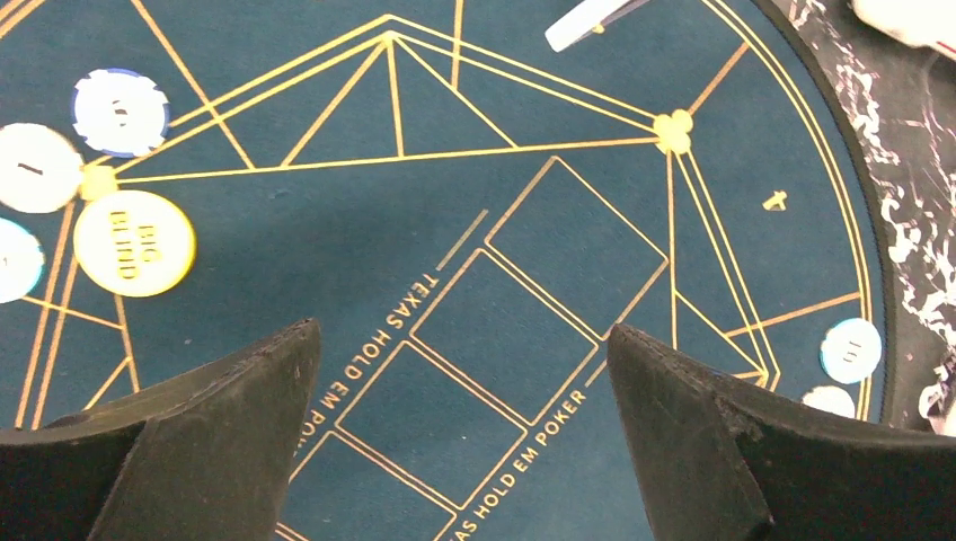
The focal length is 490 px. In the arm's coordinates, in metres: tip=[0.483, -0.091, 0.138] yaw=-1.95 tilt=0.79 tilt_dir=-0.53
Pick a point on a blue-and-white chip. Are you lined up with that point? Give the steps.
Blue-and-white chip: at (121, 104)
Where the gripper would land if lowered straight down: (431, 287)
Offset right in the picture ≈ -0.144 m
Offset up in the picture ≈ 0.088 m
Picture right, in the arm's axes = (cos(yaw), sin(yaw)) = (cos(-1.95), sin(-1.95)) = (-0.370, -0.929)
Picture up, in the arm's axes = (-sin(yaw), cos(yaw)) = (0.929, -0.370)
Move = offset right · picture right + offset up · picture up = -0.144 · (-0.370, -0.929) + 0.088 · (0.929, -0.370) = (0.135, 0.101) m
Goal = tip + move = (0.483, -0.091) + (0.135, 0.101) = (0.618, 0.010) m
Distance to move = √(0.135² + 0.101²) = 0.169 m
Lined up (within 0.02 m)? 0.169 ≥ 0.02, so no
